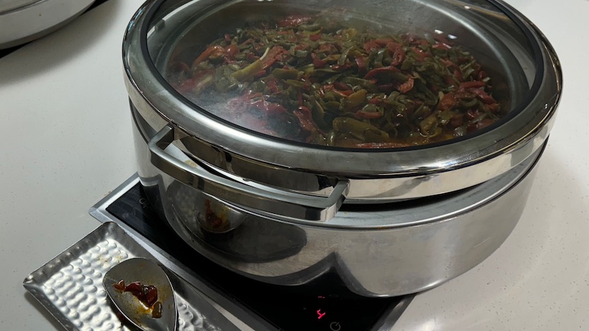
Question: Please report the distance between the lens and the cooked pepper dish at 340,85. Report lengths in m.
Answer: About 0.857 m.

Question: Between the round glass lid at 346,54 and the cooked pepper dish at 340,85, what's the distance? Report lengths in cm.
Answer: 5.1 cm or so.

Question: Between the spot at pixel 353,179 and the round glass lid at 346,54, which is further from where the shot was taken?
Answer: the round glass lid at 346,54

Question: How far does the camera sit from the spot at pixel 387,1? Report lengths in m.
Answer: I'd say 0.960 m.

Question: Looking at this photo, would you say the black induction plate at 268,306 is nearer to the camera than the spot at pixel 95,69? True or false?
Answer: true

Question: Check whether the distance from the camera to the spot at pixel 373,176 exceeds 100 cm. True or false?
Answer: false

